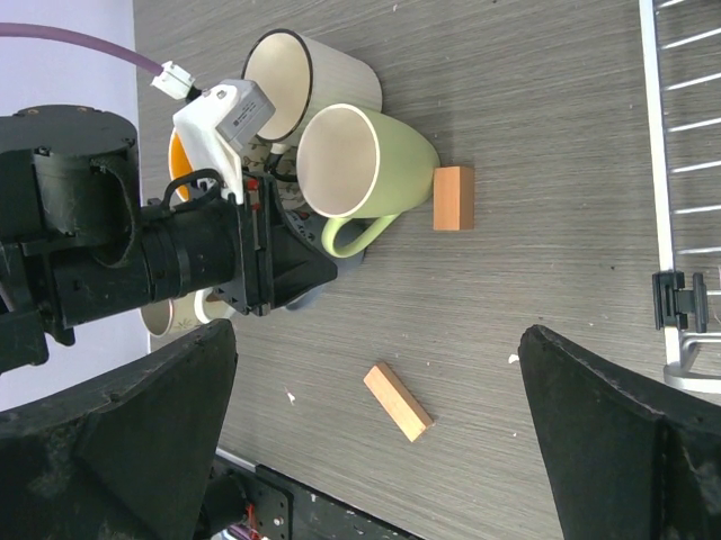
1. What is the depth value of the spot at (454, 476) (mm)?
About 428 mm.
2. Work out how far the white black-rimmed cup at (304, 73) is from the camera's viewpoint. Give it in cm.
About 39.3 cm.
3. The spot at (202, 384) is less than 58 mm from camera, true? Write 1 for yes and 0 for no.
0
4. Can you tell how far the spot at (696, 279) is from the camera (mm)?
About 228 mm.
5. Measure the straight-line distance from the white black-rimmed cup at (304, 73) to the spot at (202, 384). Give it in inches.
About 12.9 in.
